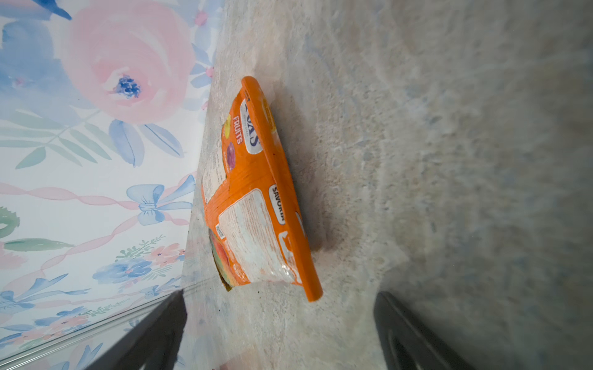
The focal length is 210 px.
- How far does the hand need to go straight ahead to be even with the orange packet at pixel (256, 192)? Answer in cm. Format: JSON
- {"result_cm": 5.1}
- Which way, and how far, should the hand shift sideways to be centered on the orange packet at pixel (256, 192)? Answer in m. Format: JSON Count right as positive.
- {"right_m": -0.013}
